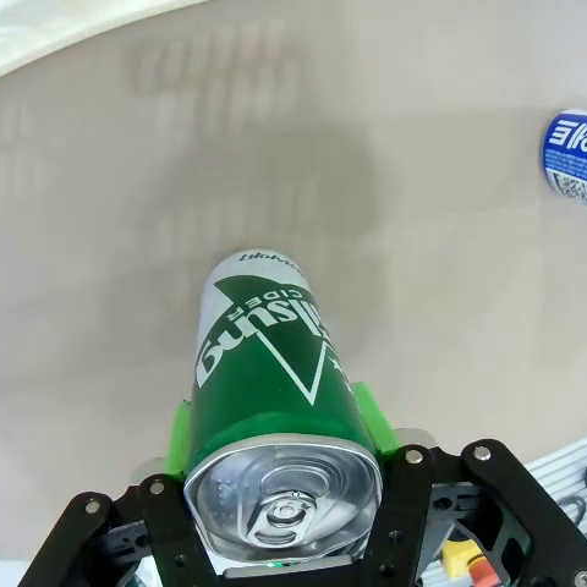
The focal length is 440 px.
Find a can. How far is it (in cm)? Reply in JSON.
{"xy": [281, 488], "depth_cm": 10.5}
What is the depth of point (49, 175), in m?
0.193
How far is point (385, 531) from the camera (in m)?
0.083
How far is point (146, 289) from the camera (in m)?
0.221
